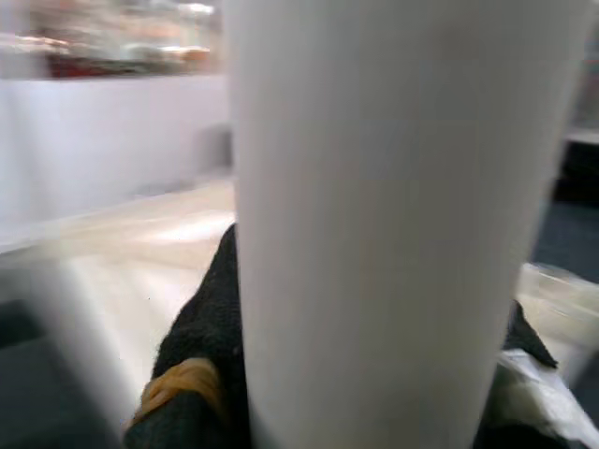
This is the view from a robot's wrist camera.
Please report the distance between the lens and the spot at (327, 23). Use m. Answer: Approx. 0.044 m
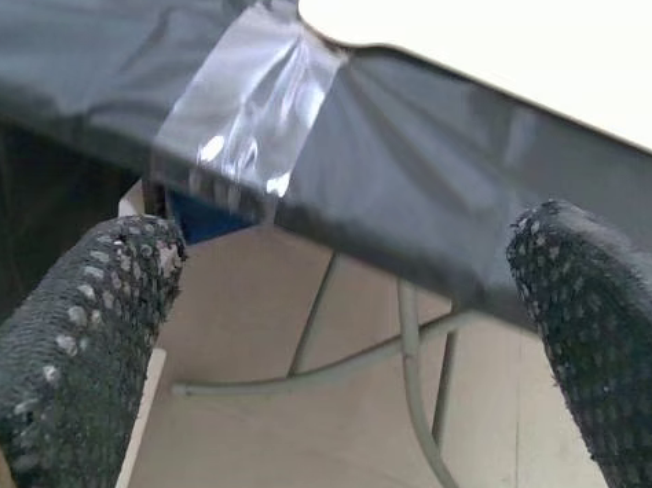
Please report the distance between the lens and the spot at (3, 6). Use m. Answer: Approx. 0.214 m
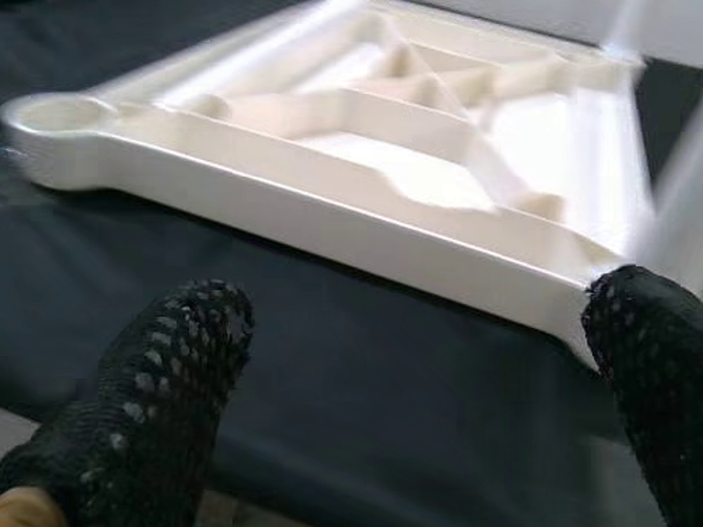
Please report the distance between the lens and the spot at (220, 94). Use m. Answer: Approx. 0.355 m
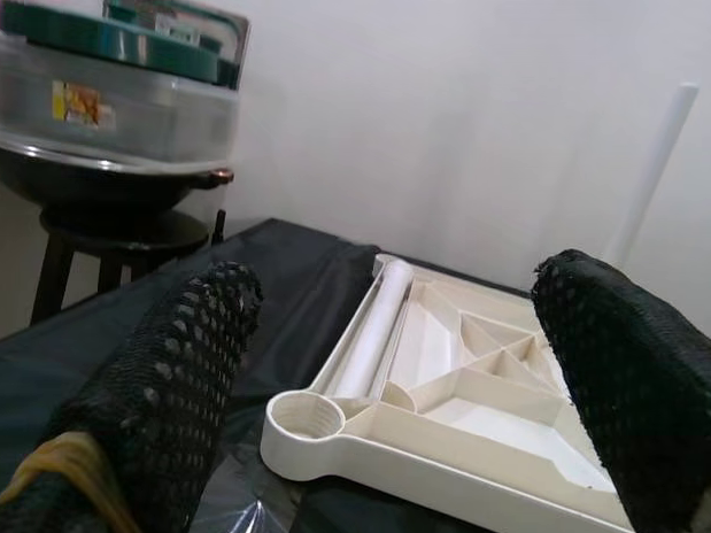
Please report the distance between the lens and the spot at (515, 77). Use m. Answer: Approx. 0.833 m
